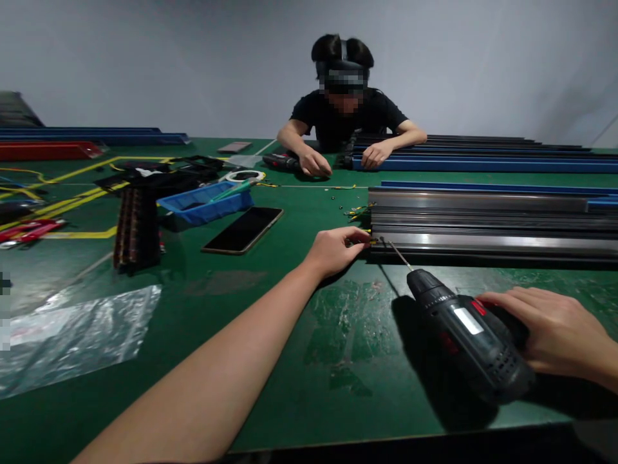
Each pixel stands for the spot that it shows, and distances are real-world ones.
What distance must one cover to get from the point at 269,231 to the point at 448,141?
892 millimetres

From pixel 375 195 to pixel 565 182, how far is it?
2.356 feet

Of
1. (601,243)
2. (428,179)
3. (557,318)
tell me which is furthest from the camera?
(428,179)

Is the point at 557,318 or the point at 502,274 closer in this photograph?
the point at 557,318

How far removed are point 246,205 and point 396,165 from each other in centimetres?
47.5

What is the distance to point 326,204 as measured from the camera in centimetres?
53.0

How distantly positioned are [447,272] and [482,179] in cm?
53.1

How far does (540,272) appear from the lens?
25.1 cm

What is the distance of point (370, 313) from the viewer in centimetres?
27.8

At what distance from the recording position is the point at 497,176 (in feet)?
1.806

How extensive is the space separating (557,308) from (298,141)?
0.805 metres

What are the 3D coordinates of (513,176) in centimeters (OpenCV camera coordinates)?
(69.5, -26.3, 53.9)

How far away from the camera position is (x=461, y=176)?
580mm

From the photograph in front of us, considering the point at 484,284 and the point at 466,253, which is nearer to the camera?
the point at 484,284

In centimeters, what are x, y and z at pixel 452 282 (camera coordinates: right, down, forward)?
(22.1, 10.9, 28.1)

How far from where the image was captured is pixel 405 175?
635mm

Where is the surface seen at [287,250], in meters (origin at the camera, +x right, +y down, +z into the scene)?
(-0.034, 0.043, 0.413)

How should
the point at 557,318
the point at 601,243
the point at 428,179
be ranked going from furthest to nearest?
the point at 428,179, the point at 601,243, the point at 557,318

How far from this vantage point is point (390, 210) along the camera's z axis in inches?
16.75

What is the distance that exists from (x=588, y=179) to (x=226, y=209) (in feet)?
3.738

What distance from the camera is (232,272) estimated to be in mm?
394

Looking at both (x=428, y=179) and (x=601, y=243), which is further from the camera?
(x=428, y=179)

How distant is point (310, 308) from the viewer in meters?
0.309
